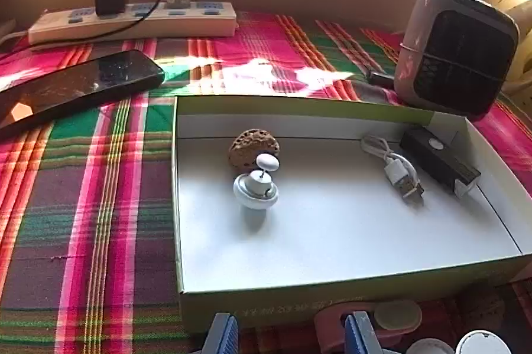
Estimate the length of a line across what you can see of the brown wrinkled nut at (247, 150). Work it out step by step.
True size ≈ 3.0 cm
Opposite edges: (228, 159), (274, 138)
Size in pixels = √((274 − 228)² + (159 − 138)²) = 51 px
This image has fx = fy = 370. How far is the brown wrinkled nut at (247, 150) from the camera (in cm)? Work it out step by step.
Distance from the camera = focal length × true size ÷ size in pixels = 370 × 3.0 ÷ 51 = 21.8 cm
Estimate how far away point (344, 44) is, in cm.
44.1
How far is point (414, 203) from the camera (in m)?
0.242
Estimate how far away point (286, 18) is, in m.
0.472
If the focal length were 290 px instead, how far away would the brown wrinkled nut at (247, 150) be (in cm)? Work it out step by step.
Distance from the camera = focal length × true size ÷ size in pixels = 290 × 3.0 ÷ 51 = 17.1 cm
